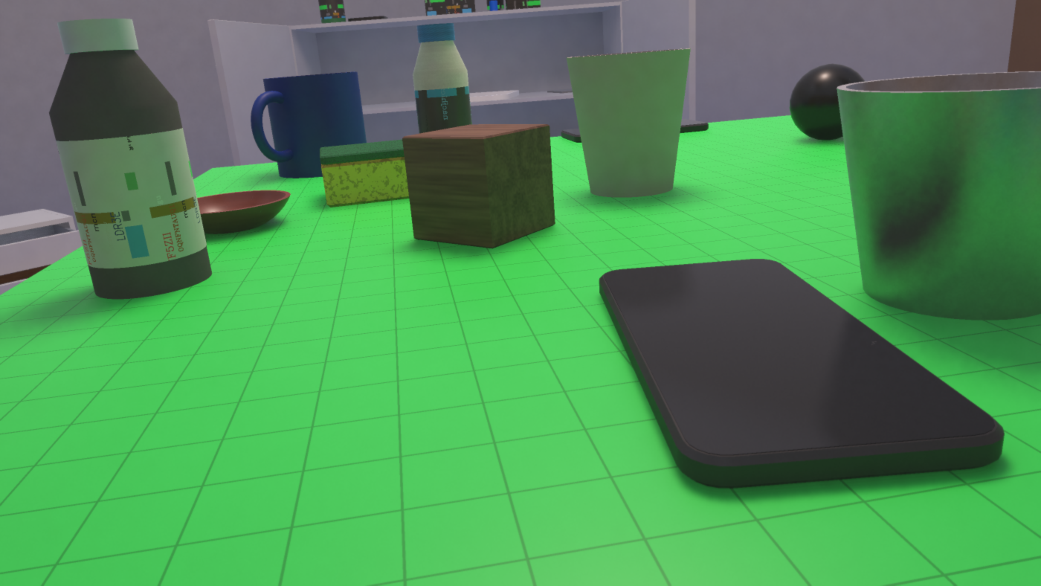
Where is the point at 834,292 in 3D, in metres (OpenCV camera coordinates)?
(0.120, 0.000, 0.286)

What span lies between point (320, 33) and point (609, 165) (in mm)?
1854

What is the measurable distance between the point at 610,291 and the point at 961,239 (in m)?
0.12

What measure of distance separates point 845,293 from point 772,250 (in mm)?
67

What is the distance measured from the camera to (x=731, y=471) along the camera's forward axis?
0.537 ft

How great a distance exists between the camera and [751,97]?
11.468ft

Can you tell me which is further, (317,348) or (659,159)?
(659,159)

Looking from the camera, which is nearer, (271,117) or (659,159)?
(659,159)

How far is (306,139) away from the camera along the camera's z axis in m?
0.68

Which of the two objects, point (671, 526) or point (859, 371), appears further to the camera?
point (859, 371)

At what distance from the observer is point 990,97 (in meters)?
0.22

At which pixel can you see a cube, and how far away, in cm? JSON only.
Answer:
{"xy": [479, 183], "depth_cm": 38.0}

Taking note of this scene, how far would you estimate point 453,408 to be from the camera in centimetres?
21.5

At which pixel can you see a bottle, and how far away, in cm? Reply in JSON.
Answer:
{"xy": [440, 80], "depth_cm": 59.9}

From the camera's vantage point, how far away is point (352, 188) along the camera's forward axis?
0.54 m

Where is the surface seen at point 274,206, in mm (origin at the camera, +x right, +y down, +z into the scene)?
(-155, -55, 474)

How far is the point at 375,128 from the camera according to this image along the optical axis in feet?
7.21

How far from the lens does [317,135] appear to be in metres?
0.68

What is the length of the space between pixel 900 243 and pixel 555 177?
1.190ft
